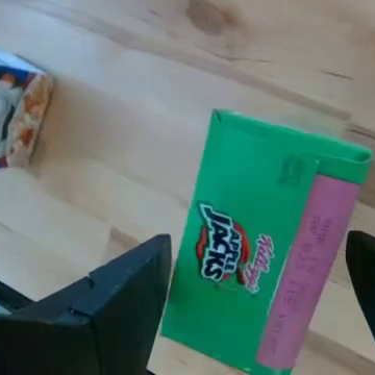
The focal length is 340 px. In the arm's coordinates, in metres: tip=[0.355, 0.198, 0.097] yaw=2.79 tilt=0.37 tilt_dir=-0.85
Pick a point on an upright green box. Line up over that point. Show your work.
Upright green box: at (268, 255)
Spot straight below the gripper: (260, 246)
Gap right in the picture ≈ 0.008 m
Gap up in the picture ≈ 0.005 m (measured parallel to the ground, though from here the point appears below the landing spot)
Picture right, in the arm's axes = (cos(yaw), sin(yaw)) = (cos(2.79), sin(2.79)) = (-0.939, 0.344)
Picture up, in the arm's axes = (-sin(yaw), cos(yaw)) = (-0.344, -0.939)
Move = gap right * picture right + gap up * picture up = 0.008 * (-0.939, 0.344) + 0.005 * (-0.344, -0.939) = (-0.009, -0.002) m
New position = tip + move = (0.355, 0.198) + (-0.009, -0.002) = (0.346, 0.196) m
Distance to move = sqrt((-0.009)^2 + (-0.002)^2) = 0.009 m
Lined up before the move (within 0.02 m)? 0.009 < 0.02, so yes
